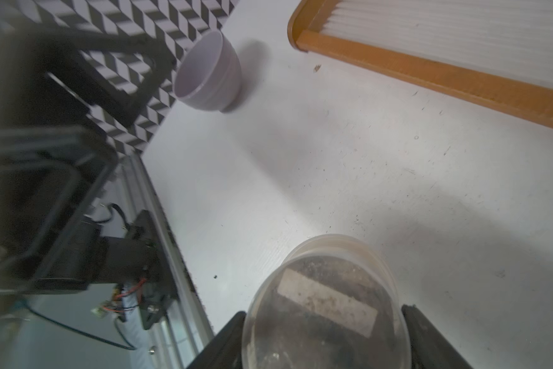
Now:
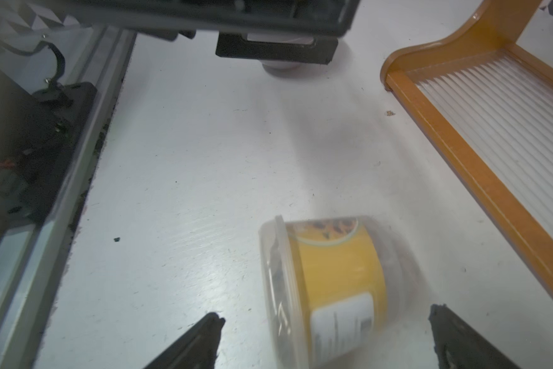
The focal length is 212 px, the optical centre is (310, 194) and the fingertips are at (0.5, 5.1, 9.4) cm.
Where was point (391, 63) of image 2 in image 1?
[292, 31]
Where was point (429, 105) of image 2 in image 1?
[335, 40]
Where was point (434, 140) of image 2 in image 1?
[353, 63]
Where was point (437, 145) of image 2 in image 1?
[357, 65]
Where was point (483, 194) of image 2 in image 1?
[400, 75]
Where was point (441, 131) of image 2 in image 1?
[353, 53]
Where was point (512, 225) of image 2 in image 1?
[426, 81]
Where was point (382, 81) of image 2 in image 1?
[297, 49]
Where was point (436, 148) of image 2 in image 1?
[360, 66]
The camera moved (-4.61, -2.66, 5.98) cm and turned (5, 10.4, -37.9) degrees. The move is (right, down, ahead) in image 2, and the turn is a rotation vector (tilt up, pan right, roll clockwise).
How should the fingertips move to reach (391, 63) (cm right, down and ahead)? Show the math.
In image 1: (292, 31)
Lens distortion: small, but non-square pixels can throw off triangulation
Depth ≈ 25.3 cm
Right of the camera ≈ 9.6 cm
Down from the camera ≈ -14.7 cm
From the fingertips = (right, down, depth) − fingertips = (9.6, -14.7, 25.3) − (0.5, 5.1, 9.4) = (9.1, -19.8, 15.9) cm
Between the fingers? no
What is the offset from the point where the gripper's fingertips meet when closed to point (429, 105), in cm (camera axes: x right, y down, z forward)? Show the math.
In image 1: (335, 40)
Lens distortion: small, but non-square pixels can throw off triangulation
Depth ≈ 22.4 cm
Right of the camera ≈ 12.5 cm
Down from the camera ≈ -8.8 cm
From the fingertips = (right, down, depth) − fingertips = (12.5, -8.8, 22.4) − (0.5, 5.1, 9.4) = (12.0, -13.9, 13.0) cm
Between the fingers? no
